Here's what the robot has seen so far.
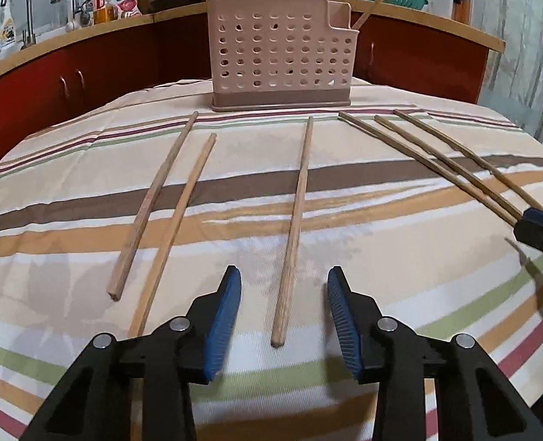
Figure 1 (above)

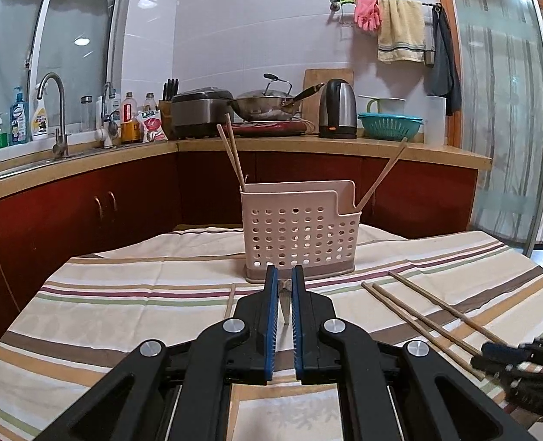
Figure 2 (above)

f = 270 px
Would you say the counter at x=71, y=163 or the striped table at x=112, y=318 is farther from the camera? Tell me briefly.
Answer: The farther one is the counter.
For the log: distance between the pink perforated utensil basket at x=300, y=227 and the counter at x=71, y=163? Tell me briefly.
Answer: That's roughly 66.1 cm.
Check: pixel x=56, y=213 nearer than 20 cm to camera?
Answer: Nope.
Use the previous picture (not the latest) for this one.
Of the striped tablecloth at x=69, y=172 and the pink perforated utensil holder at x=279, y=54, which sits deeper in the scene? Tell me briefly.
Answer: Probably the pink perforated utensil holder.
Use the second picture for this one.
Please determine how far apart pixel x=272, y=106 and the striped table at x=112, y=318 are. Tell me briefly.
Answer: 96.7 cm
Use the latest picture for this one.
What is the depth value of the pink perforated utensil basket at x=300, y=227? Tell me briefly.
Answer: The depth is 38.8 cm.
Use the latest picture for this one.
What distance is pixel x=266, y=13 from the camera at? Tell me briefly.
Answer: I'd say 119.8 cm.
